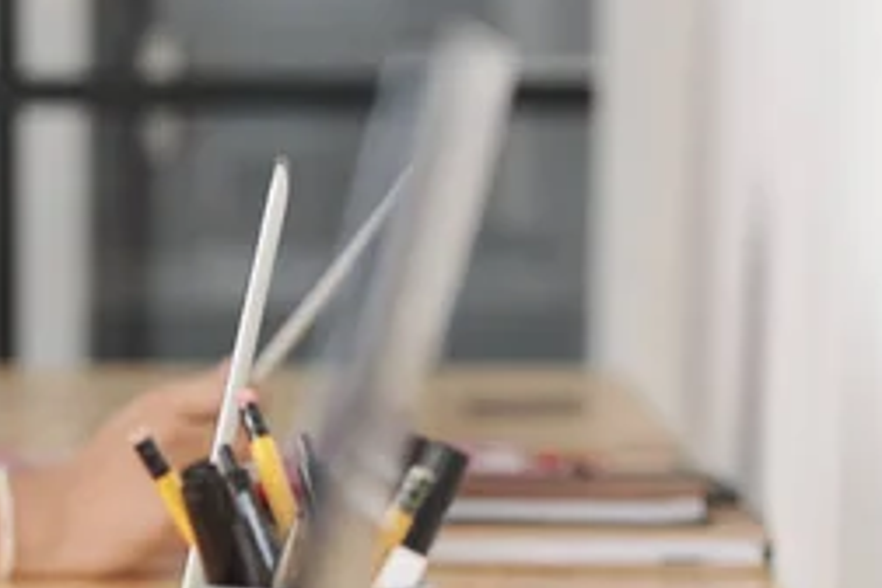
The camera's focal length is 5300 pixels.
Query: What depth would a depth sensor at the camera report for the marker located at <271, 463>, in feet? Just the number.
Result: 5.8
